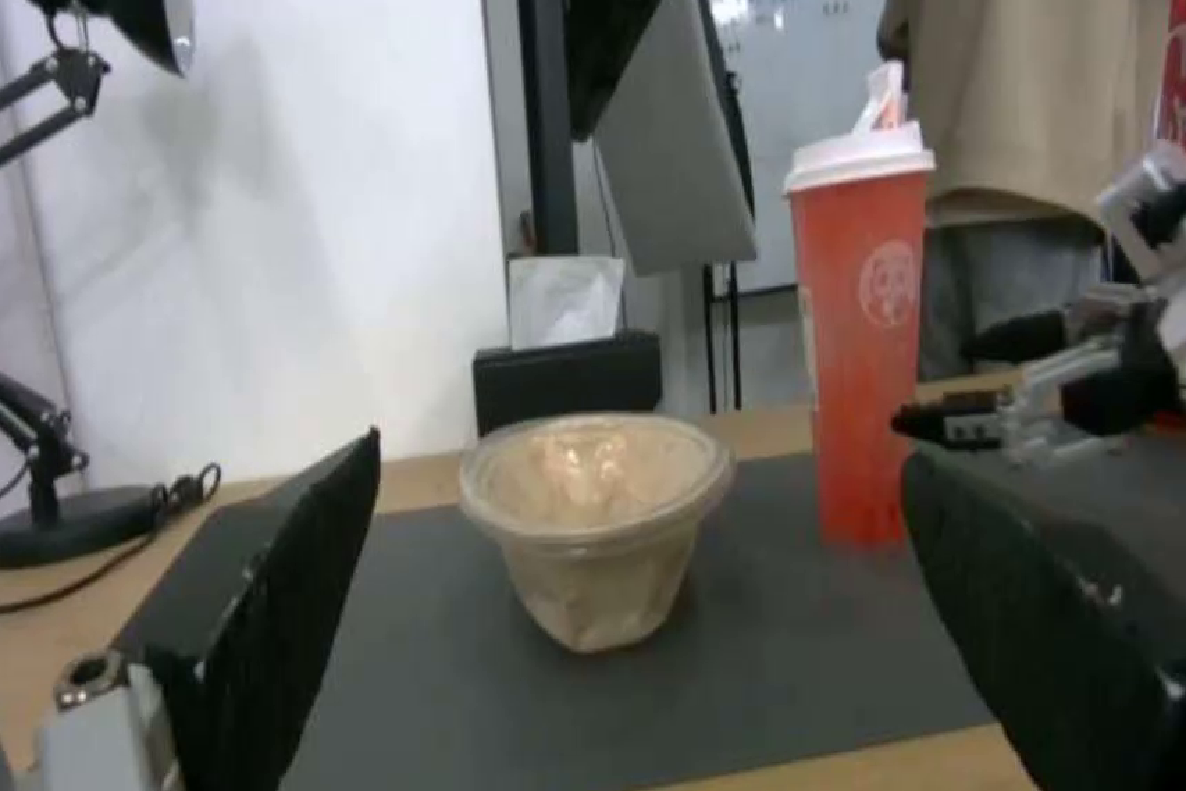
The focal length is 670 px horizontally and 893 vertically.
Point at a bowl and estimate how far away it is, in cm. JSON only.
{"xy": [598, 572], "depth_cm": 30.8}
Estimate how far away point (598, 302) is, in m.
0.737
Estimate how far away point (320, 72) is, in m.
0.776
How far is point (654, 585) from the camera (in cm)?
32.8
